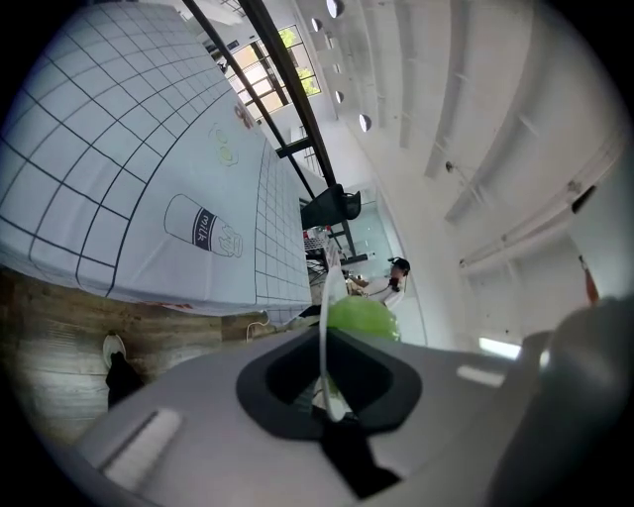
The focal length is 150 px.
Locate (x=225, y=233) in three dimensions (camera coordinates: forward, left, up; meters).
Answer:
(0.304, 0.210, 0.047)

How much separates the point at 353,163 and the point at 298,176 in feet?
12.65

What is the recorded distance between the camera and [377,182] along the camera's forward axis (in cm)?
363.7

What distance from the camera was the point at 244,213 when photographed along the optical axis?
38.8 cm

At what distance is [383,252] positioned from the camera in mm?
4575

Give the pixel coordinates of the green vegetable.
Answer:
(364, 316)

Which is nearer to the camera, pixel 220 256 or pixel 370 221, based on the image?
pixel 220 256

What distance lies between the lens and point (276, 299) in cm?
44.0

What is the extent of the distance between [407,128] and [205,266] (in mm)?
4923

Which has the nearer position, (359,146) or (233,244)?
(233,244)

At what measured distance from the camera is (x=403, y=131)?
9.775 ft

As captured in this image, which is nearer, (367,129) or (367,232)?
(367,129)

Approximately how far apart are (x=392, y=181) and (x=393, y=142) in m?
1.54

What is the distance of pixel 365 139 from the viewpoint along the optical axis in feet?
13.16

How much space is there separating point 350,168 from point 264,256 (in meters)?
4.54

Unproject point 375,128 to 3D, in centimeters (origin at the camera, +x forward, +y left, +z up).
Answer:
(392.6, -190.1, 419.2)

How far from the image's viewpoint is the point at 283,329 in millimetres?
1601

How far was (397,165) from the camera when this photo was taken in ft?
11.54
